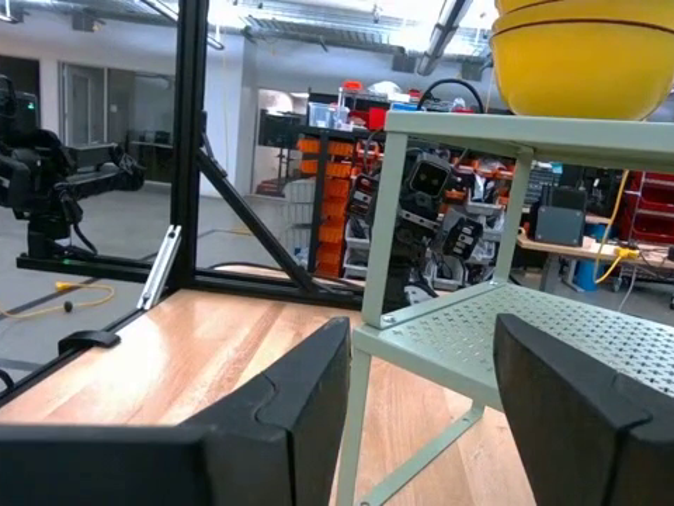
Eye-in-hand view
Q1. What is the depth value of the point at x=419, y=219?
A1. 0.623 m

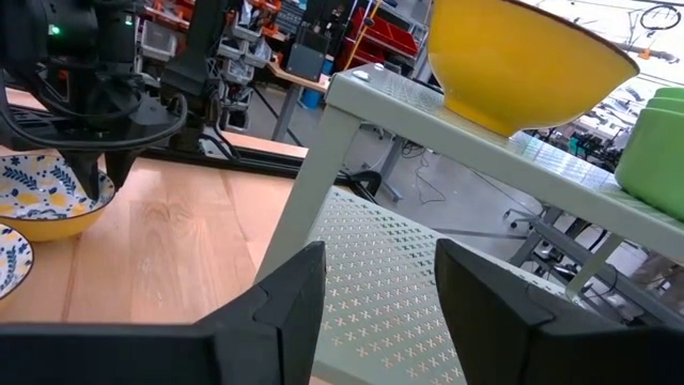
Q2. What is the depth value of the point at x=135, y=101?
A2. 0.342 m

